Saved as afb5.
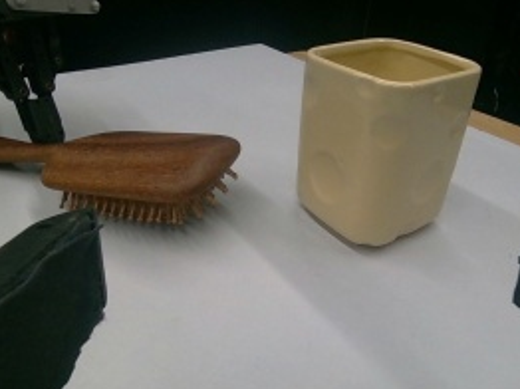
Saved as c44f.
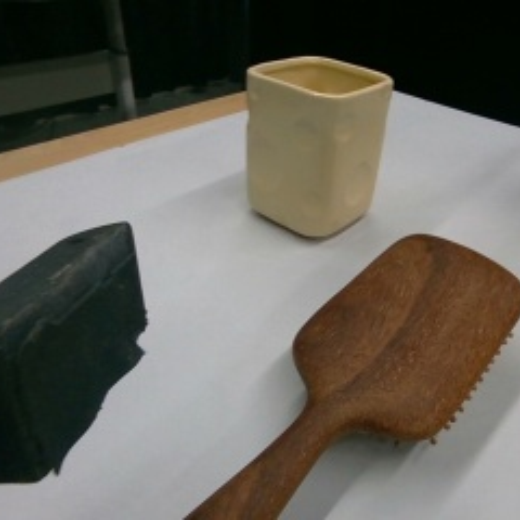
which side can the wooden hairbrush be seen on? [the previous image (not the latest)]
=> Left.
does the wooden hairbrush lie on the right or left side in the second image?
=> Right.
